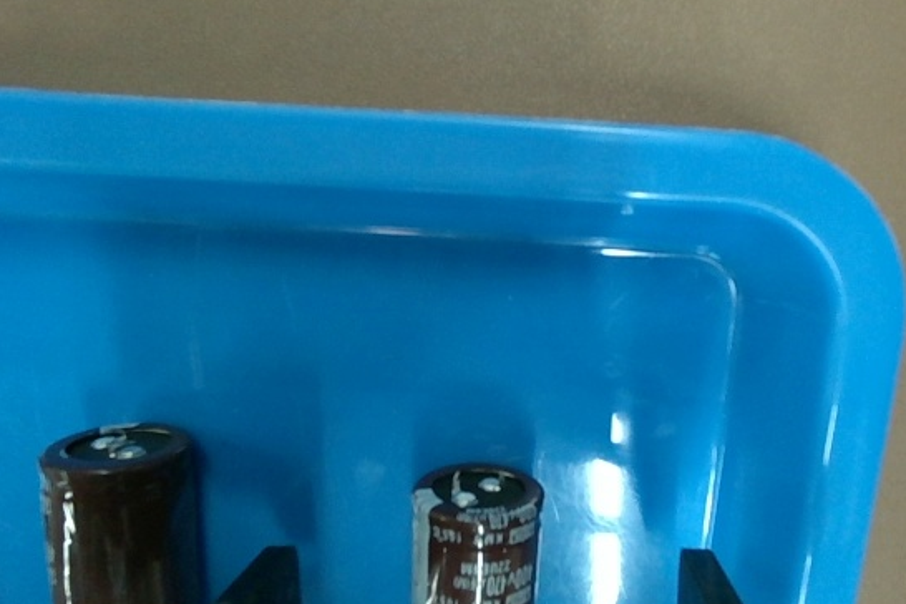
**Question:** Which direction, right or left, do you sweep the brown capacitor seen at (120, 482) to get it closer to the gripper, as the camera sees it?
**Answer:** right

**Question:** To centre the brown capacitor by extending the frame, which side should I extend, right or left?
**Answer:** left

